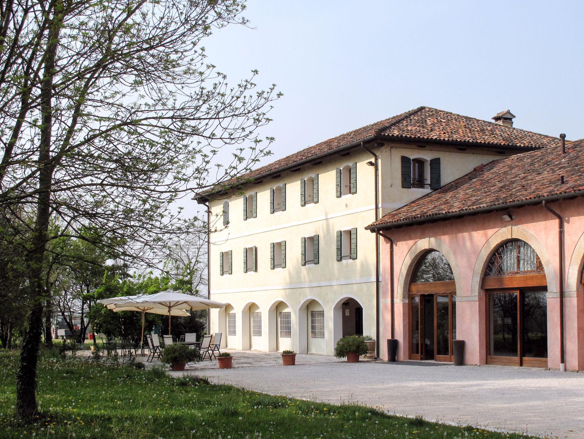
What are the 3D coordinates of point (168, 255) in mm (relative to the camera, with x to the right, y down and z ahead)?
(-1421, 408, 9351)

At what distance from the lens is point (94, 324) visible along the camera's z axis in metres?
38.0

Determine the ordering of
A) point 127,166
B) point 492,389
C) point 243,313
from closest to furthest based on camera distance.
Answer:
1. point 127,166
2. point 492,389
3. point 243,313

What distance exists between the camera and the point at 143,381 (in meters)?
16.9

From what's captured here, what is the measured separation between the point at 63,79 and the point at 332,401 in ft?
25.0

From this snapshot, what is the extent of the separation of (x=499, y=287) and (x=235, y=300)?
768 inches

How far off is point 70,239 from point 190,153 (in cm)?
309

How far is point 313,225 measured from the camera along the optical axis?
3339cm

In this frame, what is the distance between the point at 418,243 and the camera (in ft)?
85.7

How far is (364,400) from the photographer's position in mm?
14051

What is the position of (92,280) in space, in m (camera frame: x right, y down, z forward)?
(-2.97, 0.91, 12.17)

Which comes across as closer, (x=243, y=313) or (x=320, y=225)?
(x=320, y=225)

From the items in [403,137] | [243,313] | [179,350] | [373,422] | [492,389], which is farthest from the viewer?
[243,313]

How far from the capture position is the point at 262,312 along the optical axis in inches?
1481

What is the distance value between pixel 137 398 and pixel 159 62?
6275 mm

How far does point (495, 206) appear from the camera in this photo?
22202 mm

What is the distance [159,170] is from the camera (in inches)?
346

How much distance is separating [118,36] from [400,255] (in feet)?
63.3

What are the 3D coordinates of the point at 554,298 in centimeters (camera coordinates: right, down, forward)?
(683, 206, 2098)

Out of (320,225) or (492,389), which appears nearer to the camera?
(492,389)

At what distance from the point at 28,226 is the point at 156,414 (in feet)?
10.6

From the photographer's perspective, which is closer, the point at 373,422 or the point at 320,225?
the point at 373,422

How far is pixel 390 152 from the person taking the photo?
2889 centimetres
